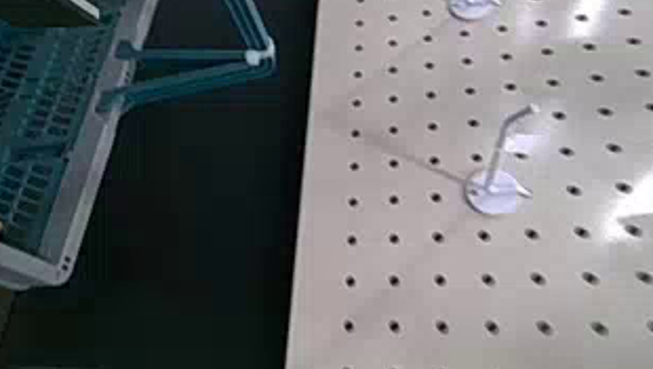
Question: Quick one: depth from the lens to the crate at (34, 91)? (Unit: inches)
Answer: 13.2 inches

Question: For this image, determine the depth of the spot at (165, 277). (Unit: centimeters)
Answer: 35.7 centimeters

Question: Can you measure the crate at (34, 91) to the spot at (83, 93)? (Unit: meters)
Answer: 0.047 meters

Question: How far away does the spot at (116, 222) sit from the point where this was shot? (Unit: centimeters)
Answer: 39.2 centimeters

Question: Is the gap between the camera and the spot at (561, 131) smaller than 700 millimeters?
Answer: Yes

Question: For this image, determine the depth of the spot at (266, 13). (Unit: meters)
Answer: 0.472 meters

